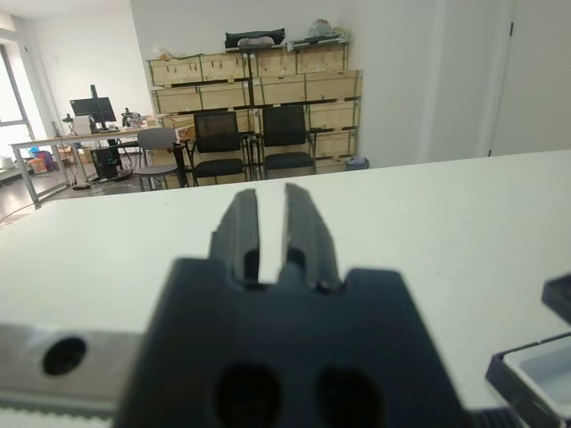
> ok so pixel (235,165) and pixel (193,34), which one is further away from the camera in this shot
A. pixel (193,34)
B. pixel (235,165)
A.
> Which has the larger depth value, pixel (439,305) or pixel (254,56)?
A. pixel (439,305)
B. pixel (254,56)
B.
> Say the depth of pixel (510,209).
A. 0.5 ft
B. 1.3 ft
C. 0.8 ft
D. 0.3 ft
B.
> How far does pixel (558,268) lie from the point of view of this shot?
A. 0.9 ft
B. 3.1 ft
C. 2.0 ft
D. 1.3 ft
A.
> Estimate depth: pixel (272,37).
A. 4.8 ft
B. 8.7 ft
B.
